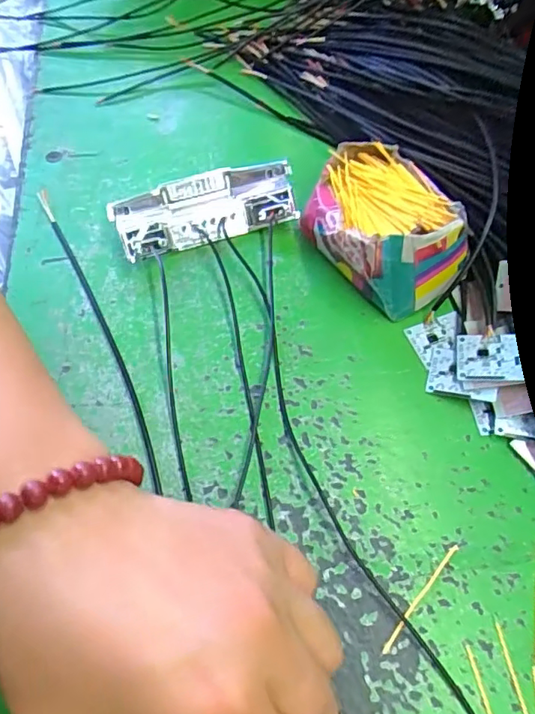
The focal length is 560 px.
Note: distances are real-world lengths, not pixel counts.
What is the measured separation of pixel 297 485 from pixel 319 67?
0.877 ft

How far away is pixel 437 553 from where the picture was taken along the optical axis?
0.237 metres

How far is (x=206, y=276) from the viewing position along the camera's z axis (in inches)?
11.79

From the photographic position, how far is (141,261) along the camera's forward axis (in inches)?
11.72

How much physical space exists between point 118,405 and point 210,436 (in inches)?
1.82

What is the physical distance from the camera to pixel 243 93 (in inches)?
14.44

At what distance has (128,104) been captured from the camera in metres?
0.361

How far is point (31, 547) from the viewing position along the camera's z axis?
15.4cm

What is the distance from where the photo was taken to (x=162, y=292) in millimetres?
295

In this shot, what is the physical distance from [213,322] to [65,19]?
10.71 inches

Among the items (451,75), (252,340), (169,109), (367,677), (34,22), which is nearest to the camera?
(367,677)

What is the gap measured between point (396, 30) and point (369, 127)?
7.1cm

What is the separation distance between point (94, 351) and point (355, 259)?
0.137 metres

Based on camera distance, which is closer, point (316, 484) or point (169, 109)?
point (316, 484)

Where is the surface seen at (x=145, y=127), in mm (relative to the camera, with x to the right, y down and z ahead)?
(-77, -145, 351)

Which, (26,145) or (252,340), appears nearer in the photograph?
(252,340)

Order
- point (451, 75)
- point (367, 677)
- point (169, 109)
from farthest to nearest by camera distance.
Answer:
point (169, 109)
point (451, 75)
point (367, 677)

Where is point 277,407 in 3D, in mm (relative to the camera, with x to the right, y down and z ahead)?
(5, 24, 266)

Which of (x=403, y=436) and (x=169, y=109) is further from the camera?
(x=169, y=109)

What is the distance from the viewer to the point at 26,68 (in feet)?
1.265

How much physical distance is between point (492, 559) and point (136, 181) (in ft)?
0.903

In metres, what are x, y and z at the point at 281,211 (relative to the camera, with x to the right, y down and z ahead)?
(0.008, -0.080, 0.307)

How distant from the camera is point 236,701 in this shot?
140 millimetres
